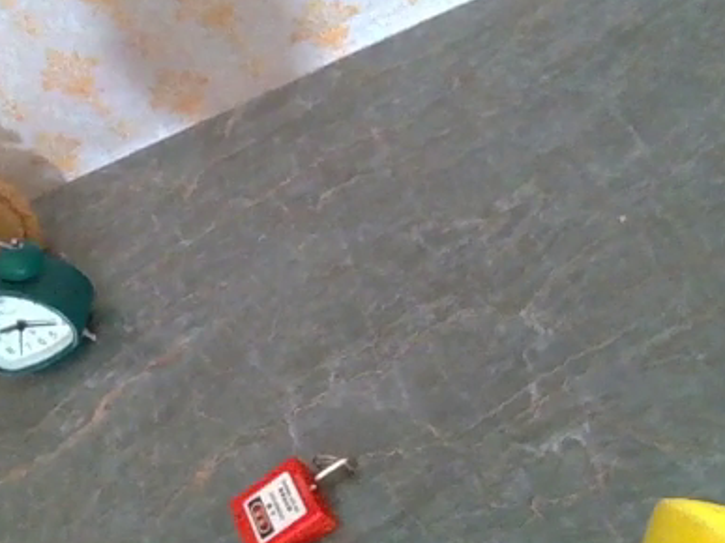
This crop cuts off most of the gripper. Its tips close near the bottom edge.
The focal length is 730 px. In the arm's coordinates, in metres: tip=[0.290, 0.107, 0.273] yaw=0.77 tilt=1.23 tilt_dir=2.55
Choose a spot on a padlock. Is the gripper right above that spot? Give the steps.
Padlock: at (283, 515)
Going straight down, the gripper lands: below the picture
Gap right in the picture ~ -0.130 m
Gap up in the picture ~ 0.114 m
Picture right, in the arm's axes = (cos(yaw), sin(yaw)) = (cos(0.77), sin(0.77)) = (0.718, 0.696)
Picture up, in the arm's axes = (-sin(yaw), cos(yaw)) = (-0.696, 0.718)
Move = gap right * picture right + gap up * picture up = -0.130 * (0.718, 0.696) + 0.114 * (-0.696, 0.718) = (-0.173, -0.009) m
Goal = tip + move = (0.290, 0.107) + (-0.173, -0.009) = (0.117, 0.098) m
Distance to move = sqrt((-0.173)**2 + (-0.009)**2) = 0.173 m
Lined up (within 0.02 m)? 0.173 >= 0.02, so no
